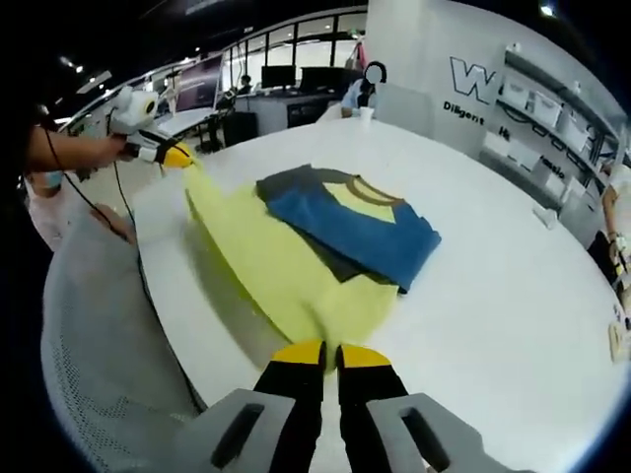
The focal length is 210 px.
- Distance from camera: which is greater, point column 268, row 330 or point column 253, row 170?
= point column 253, row 170
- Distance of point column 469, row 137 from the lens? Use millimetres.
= 1772
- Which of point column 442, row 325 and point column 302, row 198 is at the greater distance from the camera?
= point column 302, row 198
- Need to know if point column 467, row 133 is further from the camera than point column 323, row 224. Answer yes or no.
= Yes
